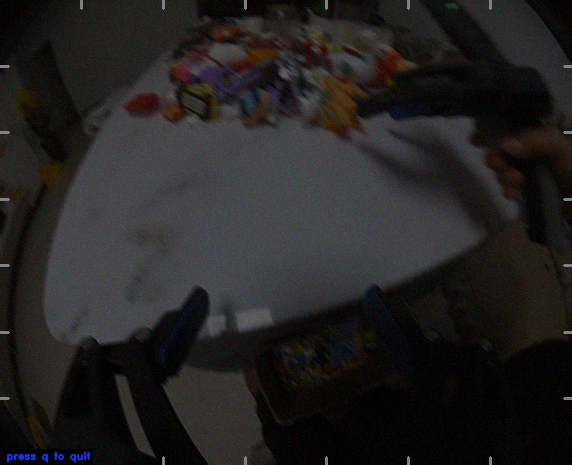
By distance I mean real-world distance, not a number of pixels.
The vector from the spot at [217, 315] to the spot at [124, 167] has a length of 22.6 centimeters.
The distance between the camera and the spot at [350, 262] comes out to 15.2 centimeters.
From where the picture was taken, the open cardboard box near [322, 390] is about 50.6 centimeters away.
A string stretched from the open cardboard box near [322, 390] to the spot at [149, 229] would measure 60.9 centimeters.
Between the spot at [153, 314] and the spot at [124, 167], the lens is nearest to the spot at [153, 314].
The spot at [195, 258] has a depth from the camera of 15.4 centimeters.
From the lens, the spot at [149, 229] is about 16.7 centimeters away.
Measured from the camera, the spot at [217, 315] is 13.3 centimeters away.
